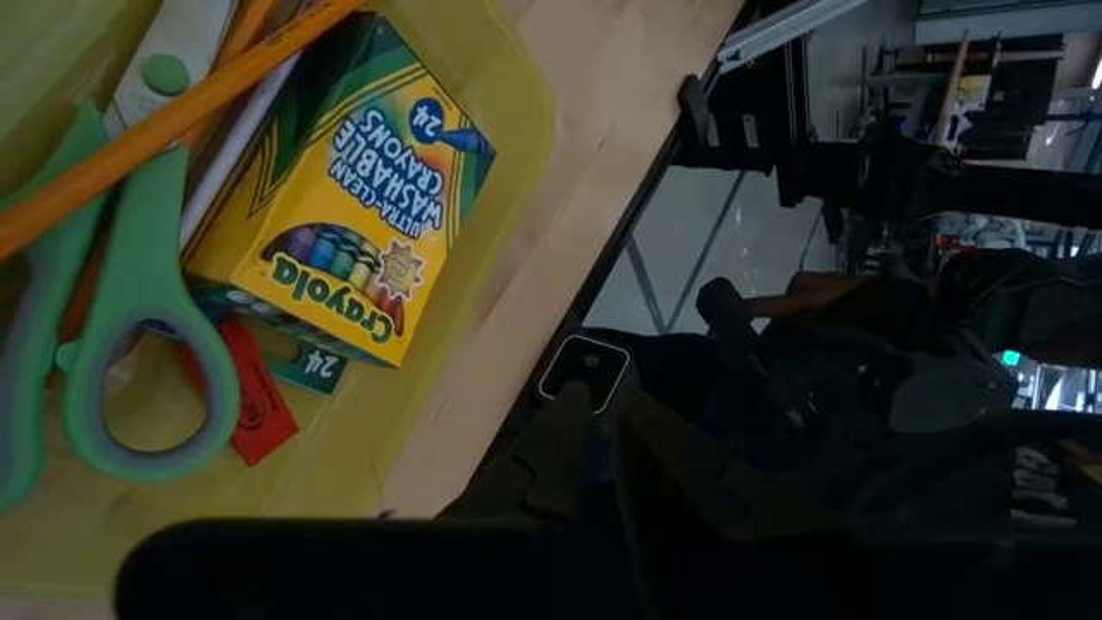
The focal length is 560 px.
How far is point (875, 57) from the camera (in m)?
3.87
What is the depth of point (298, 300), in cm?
16.5
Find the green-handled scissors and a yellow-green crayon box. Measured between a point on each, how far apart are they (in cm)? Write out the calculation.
Green-handled scissors: pixel (140, 293), depth ≈ 14.0 cm
Yellow-green crayon box: pixel (319, 257), depth ≈ 17.1 cm
Offset across the image ≈ 3.5 cm
Depth offset = 17.1 − 14.0 = 3.1 cm
Total distance = √(offset across the image² + depth offset²) = √(3.5² + 3.1²) = 4.7 cm
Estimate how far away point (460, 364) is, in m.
0.28
